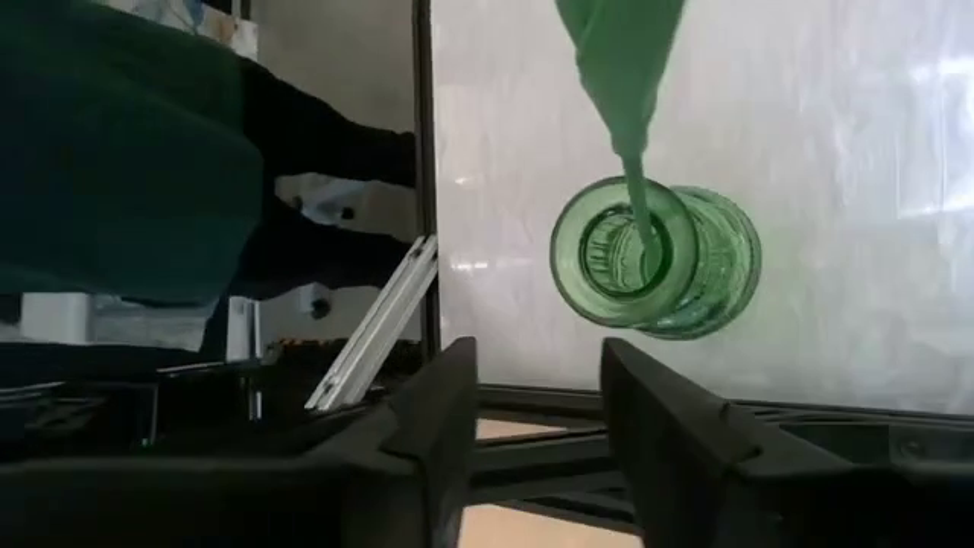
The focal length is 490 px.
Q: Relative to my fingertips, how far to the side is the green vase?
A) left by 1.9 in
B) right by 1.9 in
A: B)
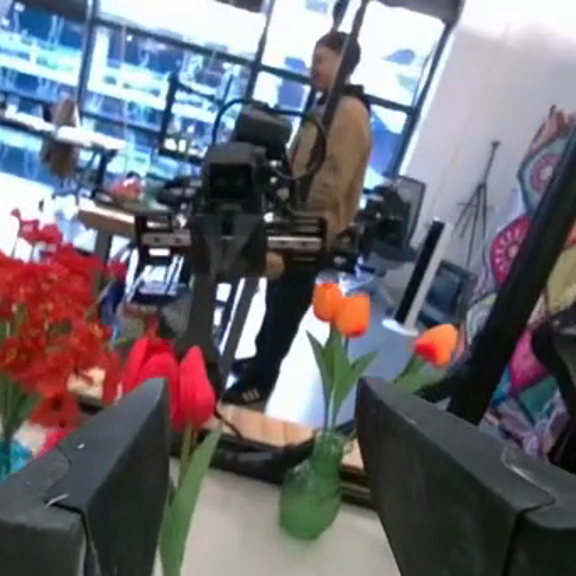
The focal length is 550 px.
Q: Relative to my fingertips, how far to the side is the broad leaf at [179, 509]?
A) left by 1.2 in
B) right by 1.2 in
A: A)
